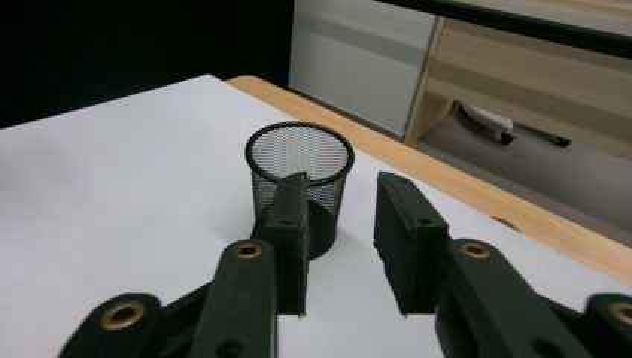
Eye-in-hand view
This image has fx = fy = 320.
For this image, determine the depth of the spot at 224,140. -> The camera is 0.445 metres from the spot at 224,140.
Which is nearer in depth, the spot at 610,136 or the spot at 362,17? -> It looks like the spot at 610,136 is nearer.
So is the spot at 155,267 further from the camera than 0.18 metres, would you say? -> yes
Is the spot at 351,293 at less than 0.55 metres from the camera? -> yes
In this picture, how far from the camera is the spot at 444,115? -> Somewhere near 1.909 metres.
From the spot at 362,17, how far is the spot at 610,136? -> My estimate is 1.036 metres.
